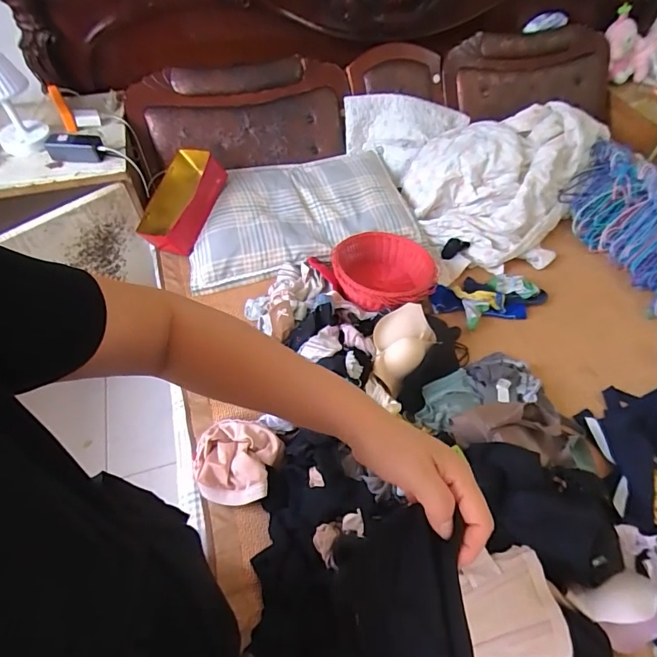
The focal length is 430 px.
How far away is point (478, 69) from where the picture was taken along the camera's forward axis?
147.5 centimetres

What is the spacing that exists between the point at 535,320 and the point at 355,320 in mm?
502

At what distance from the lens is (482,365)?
1031 millimetres

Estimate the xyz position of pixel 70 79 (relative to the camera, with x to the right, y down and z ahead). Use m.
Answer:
(-0.760, -0.733, 1.265)

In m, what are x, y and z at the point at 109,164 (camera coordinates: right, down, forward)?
(-0.560, -0.418, 1.097)

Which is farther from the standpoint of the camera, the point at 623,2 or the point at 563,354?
the point at 623,2

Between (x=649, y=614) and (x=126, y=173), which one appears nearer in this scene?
(x=649, y=614)

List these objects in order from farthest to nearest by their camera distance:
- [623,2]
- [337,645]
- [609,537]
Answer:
[623,2]
[609,537]
[337,645]

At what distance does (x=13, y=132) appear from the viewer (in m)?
1.150

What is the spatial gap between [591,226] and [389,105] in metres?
0.732

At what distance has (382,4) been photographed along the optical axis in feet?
4.568

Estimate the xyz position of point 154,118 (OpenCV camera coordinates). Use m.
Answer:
(-0.523, -0.629, 1.289)

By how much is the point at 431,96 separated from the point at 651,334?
1017 millimetres

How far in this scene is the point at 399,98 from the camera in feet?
4.455

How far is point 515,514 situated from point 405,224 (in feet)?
2.664

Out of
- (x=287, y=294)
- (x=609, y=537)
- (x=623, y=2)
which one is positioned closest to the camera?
(x=609, y=537)

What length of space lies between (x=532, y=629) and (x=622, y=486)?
0.393 m

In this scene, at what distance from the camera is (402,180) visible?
1375 millimetres

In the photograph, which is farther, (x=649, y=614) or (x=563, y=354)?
(x=563, y=354)

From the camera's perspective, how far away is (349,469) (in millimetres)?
826

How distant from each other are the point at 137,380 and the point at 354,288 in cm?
70.2

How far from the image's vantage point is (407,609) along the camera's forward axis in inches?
11.81

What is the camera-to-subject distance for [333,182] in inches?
53.12
